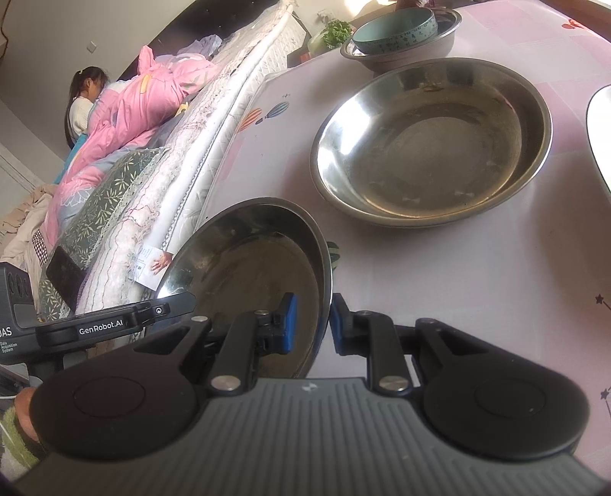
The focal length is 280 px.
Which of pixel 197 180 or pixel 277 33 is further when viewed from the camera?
pixel 277 33

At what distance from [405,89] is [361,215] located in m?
0.15

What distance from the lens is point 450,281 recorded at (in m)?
0.16

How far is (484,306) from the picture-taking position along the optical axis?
5.32 inches

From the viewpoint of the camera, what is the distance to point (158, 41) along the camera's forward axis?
157.7 centimetres

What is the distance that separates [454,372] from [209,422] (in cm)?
5.5

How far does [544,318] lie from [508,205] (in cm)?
8.0

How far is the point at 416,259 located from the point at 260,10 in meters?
2.00

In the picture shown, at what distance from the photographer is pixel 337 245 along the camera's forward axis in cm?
21.7

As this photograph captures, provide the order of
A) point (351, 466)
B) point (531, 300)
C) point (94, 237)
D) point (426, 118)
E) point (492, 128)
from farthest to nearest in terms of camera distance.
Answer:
point (94, 237) > point (426, 118) > point (492, 128) > point (531, 300) > point (351, 466)

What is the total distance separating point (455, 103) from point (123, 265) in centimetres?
43.1

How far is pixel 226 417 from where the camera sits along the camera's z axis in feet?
0.15

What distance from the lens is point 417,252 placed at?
17.9cm

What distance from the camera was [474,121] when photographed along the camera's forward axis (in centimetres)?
20.0

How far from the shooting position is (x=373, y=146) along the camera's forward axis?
24.5cm

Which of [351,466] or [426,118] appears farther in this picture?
[426,118]

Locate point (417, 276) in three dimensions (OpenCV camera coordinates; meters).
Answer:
(0.068, 0.029, 0.170)

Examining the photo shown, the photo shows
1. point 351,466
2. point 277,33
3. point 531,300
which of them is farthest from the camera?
point 277,33

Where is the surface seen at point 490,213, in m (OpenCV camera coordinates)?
(0.121, -0.013, 0.163)

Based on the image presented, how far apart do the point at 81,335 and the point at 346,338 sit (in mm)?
169

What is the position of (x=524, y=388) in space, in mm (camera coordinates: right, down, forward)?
(49, 36, 43)

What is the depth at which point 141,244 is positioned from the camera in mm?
355

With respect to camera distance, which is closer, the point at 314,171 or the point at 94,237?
the point at 314,171
